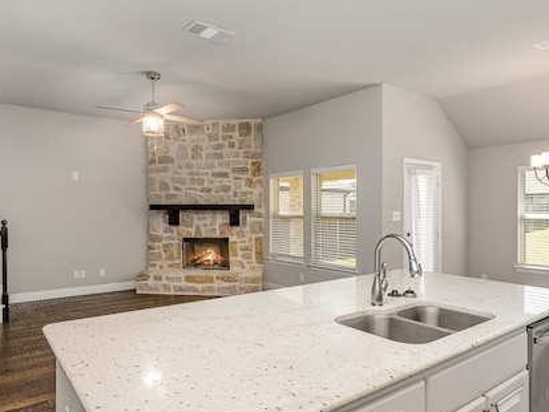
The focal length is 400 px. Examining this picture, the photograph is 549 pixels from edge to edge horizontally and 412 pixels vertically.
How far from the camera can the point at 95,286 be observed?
6520 millimetres

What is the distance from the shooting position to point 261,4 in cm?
309

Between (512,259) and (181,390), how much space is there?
6.24 m

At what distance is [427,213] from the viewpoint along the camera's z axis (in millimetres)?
5720

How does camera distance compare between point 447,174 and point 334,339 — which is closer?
point 334,339

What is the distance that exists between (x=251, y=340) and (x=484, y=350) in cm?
96

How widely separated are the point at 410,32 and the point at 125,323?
3.32m

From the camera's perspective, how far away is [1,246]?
5073mm

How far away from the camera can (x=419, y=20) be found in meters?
3.39

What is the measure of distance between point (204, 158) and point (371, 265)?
3356mm

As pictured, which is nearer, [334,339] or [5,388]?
[334,339]

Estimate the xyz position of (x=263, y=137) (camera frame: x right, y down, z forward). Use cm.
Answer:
(-18, -115, 687)

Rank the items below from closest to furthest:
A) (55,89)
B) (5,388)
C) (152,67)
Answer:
(5,388) → (152,67) → (55,89)

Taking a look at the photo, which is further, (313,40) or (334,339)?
(313,40)

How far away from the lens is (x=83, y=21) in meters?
3.32

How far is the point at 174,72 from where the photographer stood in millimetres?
4511

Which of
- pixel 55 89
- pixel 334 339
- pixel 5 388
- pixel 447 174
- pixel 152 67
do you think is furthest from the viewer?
pixel 447 174

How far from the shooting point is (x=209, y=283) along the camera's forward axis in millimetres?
6517

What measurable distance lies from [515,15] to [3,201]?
6517 mm

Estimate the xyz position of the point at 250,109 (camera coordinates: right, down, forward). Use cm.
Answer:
(-37, -146, 618)

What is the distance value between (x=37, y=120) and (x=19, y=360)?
3.80 metres

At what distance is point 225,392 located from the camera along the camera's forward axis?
44.3 inches

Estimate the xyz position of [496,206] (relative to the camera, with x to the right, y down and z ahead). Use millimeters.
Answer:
(3385, 17, 6238)
